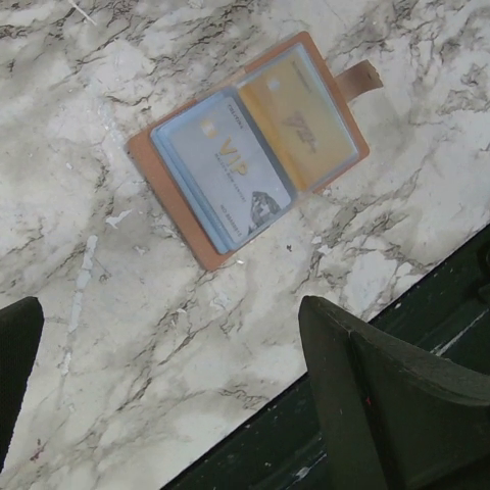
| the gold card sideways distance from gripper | Right 8 cm. |
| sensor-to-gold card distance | 31 cm. |
